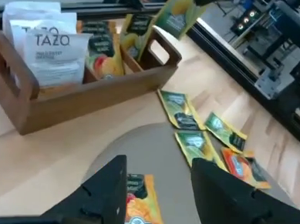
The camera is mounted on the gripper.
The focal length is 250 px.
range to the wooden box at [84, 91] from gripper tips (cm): 17
